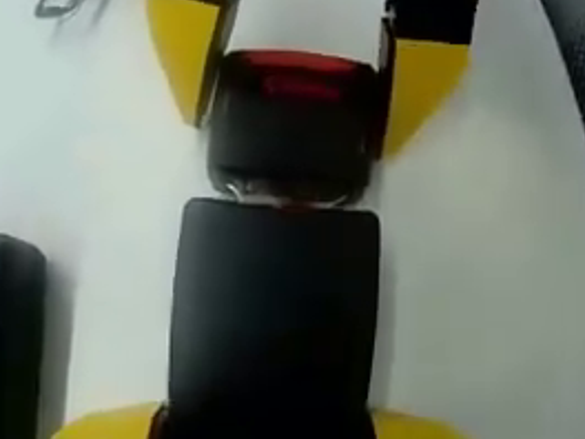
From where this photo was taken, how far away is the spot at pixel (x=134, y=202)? Approximately 146 millimeters.
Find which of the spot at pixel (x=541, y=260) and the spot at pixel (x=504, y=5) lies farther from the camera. The spot at pixel (x=504, y=5).
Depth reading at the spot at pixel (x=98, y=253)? 140 millimeters from the camera.
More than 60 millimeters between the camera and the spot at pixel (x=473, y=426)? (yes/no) yes
